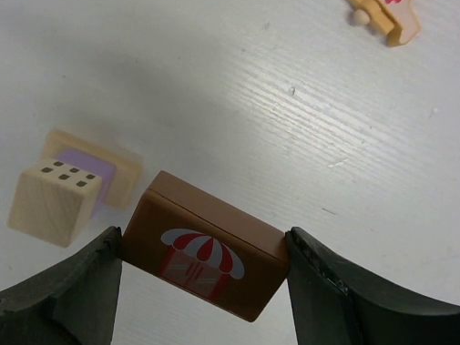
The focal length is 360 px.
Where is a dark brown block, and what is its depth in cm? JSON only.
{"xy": [187, 237], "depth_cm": 12.7}
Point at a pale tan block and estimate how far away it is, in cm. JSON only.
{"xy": [55, 197], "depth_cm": 16.1}
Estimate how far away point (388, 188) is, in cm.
23.1
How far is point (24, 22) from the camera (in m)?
0.209
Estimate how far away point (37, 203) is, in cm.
16.2
